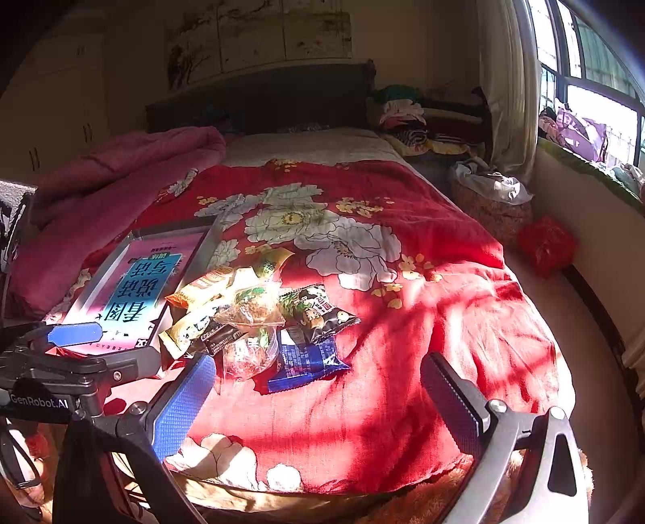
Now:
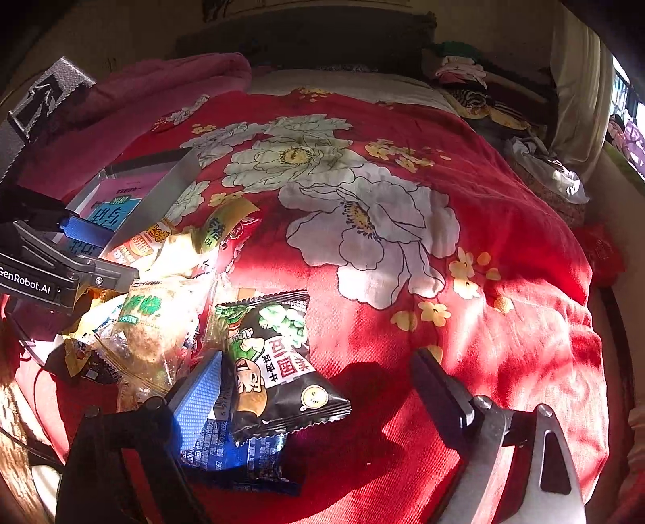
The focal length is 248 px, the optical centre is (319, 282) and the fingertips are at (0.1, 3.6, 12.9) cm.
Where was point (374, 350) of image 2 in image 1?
[366, 307]
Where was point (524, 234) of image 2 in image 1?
[443, 238]
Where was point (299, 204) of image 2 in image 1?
[308, 247]
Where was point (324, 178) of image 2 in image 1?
[317, 230]
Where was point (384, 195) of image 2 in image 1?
[354, 234]
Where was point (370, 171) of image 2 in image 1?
[343, 222]
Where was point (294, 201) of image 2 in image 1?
[304, 245]
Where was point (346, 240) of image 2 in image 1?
[339, 261]
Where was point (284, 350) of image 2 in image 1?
[323, 300]
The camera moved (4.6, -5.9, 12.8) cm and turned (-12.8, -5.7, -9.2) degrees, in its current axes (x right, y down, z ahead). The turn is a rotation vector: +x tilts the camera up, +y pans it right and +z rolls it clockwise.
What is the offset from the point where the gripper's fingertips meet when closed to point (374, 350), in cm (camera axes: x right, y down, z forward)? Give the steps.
Match in image 1: (366, 307)
Lens distortion: small
With the camera's turn undone = (366, 307) rotated by (12.8, 5.7, 9.2) degrees = (392, 261)
Disparity in y = 261 - 350 = -89 px
Pixels from centre = 261 - 282 = -21 px
Depth = (focal length × move down - pixels from centre × move ahead) / disparity = (248 × (-5.9) - (-21) × 12.8) / (-89) = (-1463.2 - (-268.8)) / (-89) = -1194.4 / (-89) = 13.4 cm
Right of the camera ≈ 3.1 cm
Down from the camera ≈ 3.9 cm
From the fingertips = (right, down, depth) - fingertips = (3.1, 3.9, 13.4) - (0.1, 3.6, 12.9) = (3.0, 0.3, 0.5) cm
Between the fingers? maybe
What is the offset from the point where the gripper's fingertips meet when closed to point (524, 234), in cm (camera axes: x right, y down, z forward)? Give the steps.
Match in image 1: (443, 238)
Lens distortion: too large to triangulate
Depth ≈ 15.5 cm
Right of the camera ≈ 17.5 cm
Down from the camera ≈ -4.1 cm
From the fingertips = (right, down, depth) - fingertips = (17.5, -4.1, 15.5) - (0.1, 3.6, 12.9) = (17.4, -7.7, 2.6) cm
Between the fingers? no
